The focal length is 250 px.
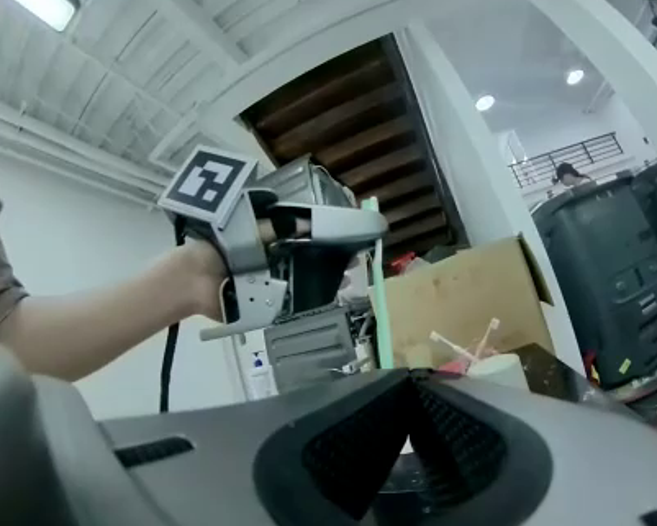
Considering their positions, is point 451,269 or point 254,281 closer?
point 254,281

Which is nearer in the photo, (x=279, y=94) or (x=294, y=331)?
(x=294, y=331)

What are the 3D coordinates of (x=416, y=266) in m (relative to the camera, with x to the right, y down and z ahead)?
(0.376, 0.017, 1.018)

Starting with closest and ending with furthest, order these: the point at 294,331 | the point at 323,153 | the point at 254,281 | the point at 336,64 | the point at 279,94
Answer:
1. the point at 254,281
2. the point at 294,331
3. the point at 336,64
4. the point at 279,94
5. the point at 323,153

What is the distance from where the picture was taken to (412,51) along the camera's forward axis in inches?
51.85

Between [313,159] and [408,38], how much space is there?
3.419 feet

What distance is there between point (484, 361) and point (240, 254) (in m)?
0.37

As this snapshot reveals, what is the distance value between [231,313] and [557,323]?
0.97 metres

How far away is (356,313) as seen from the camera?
1.14m

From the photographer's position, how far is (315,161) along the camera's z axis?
1.35 metres

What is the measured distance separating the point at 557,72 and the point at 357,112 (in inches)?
219.29

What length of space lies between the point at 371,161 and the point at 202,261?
207.3cm

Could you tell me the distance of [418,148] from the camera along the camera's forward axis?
182.8 cm

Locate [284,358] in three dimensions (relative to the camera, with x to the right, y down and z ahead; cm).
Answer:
(-23.0, 46.4, 123.1)

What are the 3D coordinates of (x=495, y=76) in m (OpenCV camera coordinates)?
(3.086, -3.851, 3.410)

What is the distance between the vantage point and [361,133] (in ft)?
6.12

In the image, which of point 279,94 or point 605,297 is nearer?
point 605,297

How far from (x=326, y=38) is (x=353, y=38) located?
0.511ft

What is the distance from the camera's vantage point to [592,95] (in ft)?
9.57

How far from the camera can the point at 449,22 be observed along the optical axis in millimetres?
2514

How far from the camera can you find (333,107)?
5.742 feet

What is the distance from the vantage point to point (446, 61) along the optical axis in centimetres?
92.3

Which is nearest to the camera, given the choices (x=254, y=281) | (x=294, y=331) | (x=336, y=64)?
(x=254, y=281)
